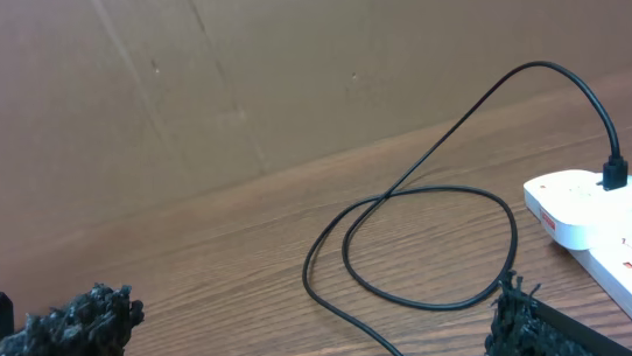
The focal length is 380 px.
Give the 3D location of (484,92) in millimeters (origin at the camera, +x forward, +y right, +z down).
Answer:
(591, 265, -134)

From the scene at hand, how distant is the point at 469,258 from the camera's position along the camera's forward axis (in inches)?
13.69

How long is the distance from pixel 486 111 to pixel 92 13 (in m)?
0.629

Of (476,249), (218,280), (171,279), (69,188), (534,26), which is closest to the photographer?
(476,249)

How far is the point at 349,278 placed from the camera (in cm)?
38.0

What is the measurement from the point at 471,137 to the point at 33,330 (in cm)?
55.0

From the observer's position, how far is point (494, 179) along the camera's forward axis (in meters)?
0.436

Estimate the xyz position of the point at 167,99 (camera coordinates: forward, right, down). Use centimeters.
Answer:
(62.3, -24.6, -13.0)

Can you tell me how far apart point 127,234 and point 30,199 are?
0.791ft

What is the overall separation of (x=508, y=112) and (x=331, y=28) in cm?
29.3

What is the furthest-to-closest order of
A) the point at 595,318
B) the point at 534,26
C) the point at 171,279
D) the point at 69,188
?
the point at 69,188 > the point at 534,26 > the point at 171,279 > the point at 595,318

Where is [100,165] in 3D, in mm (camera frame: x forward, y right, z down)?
(687, -393, -24)

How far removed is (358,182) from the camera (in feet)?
1.758

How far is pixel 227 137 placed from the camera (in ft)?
2.125

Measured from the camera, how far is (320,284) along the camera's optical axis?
388 mm

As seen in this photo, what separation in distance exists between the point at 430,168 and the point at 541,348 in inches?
17.45

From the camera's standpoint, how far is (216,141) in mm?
652

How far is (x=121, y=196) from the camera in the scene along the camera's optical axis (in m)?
0.714

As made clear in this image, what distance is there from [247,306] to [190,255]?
168mm

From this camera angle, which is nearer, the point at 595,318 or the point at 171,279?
the point at 595,318

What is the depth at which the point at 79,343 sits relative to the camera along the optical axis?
7.5 cm

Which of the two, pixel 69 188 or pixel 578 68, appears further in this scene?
pixel 69 188

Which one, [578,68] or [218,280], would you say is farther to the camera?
[578,68]
